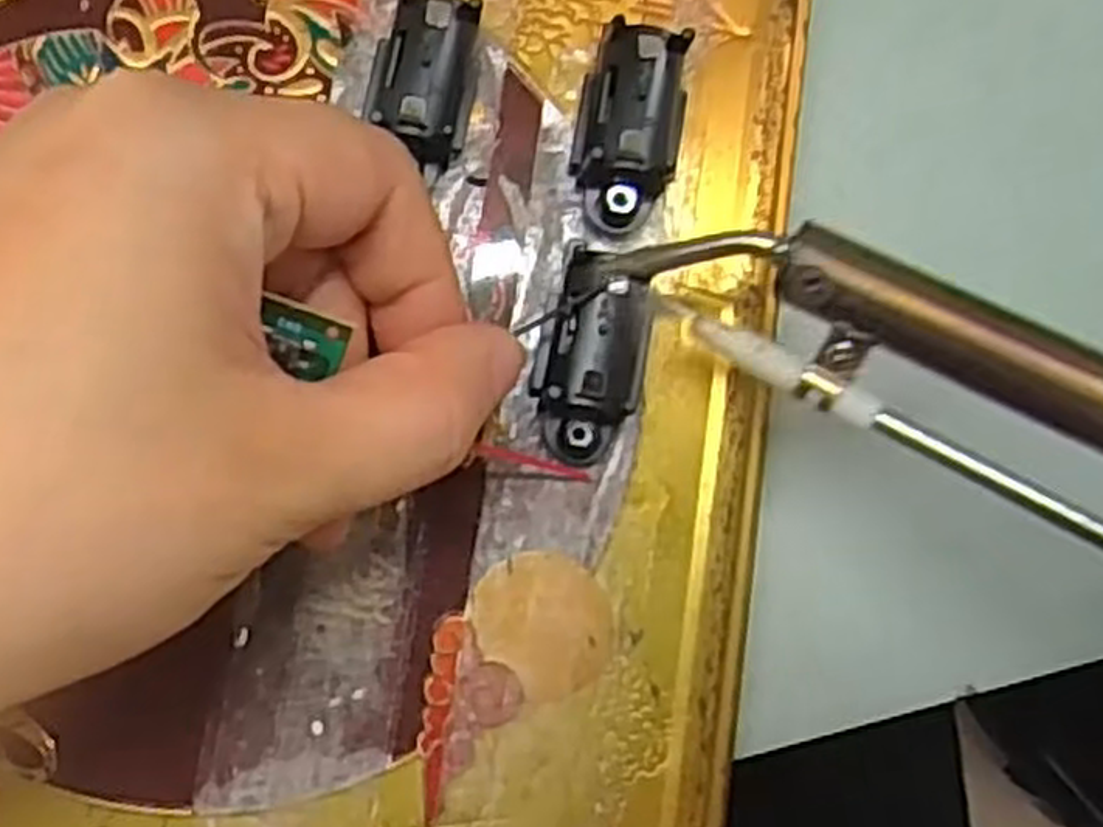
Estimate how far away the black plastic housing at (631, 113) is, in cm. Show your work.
Edge pixels: (645, 24), (608, 237)
Real size ≈ 3.7 cm
Size in the image = √((645 - 608)² + (237 - 24)²) = 216 px
Focal length ≈ 1150 px
Depth = focal length × real size / size in the image = 1150 × 3.7 / 216 = 19.7 cm
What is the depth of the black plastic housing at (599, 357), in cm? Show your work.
Edge pixels: (615, 256), (550, 455)
Real size ≈ 3.5 cm
Size in the image = √((615 - 550)² + (455 - 256)²) = 209 px
Depth = focal length × real size / size in the image = 1150 × 3.5 / 209 = 19.3 cm
